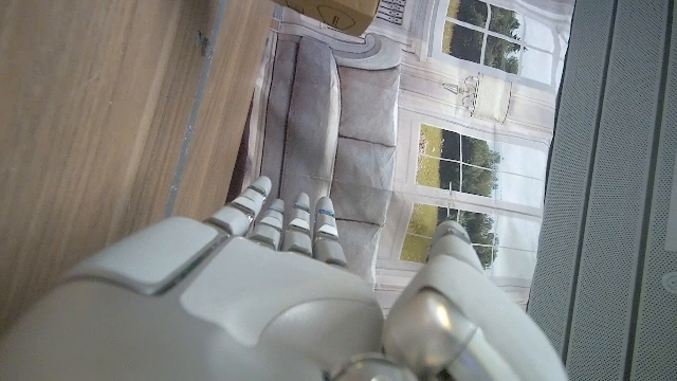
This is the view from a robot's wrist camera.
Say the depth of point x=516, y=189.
64.9 centimetres
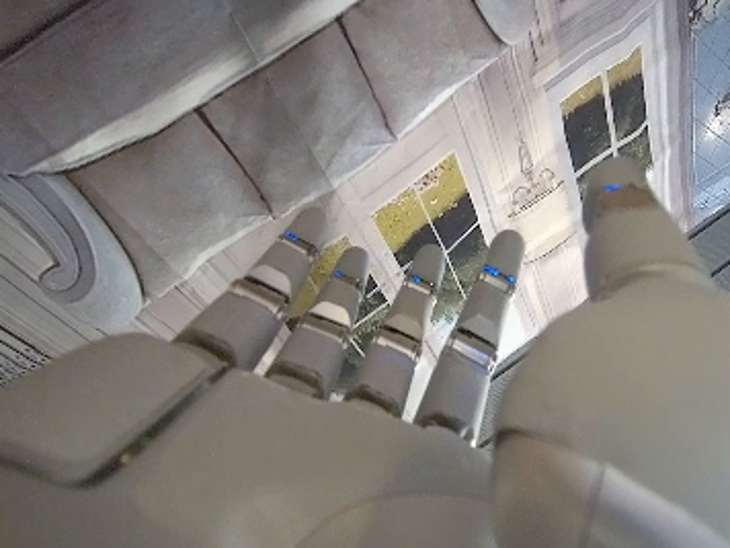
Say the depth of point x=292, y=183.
60.0 centimetres
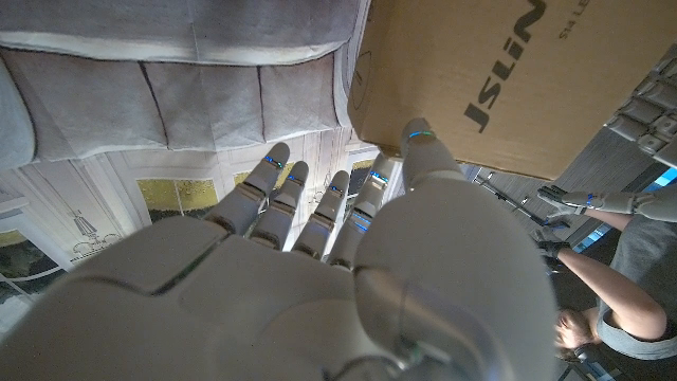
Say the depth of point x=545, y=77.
13.0 centimetres
